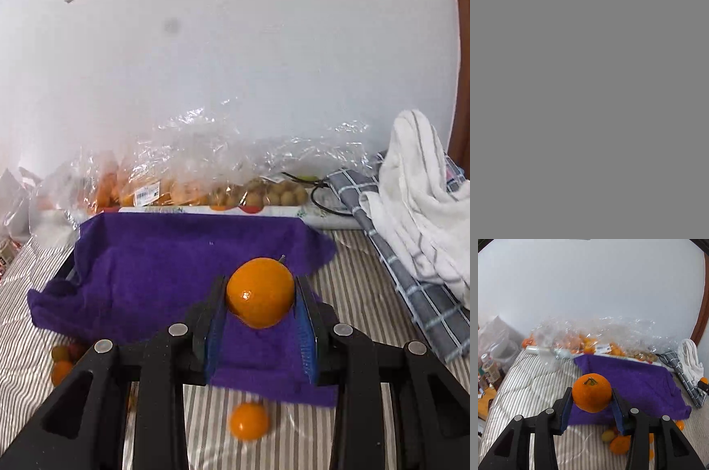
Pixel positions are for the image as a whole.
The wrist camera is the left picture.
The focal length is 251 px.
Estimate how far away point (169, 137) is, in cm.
40.4
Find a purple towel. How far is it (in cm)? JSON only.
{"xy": [174, 275], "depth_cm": 29.8}
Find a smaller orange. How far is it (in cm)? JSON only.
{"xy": [260, 291], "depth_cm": 10.1}
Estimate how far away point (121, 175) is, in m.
0.417
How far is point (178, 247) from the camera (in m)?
0.336
